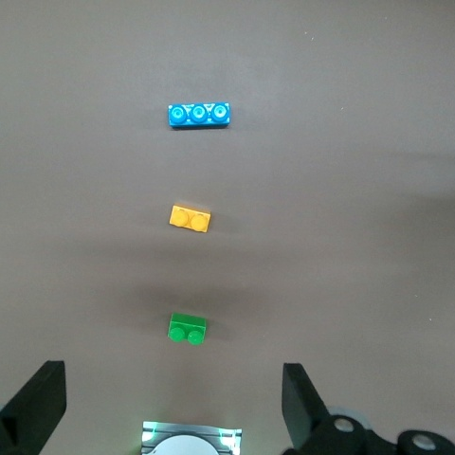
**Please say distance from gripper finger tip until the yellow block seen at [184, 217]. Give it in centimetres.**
44.1 cm

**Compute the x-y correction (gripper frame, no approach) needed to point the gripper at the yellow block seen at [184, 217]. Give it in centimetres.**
1.4 cm to the left, 4.7 cm up

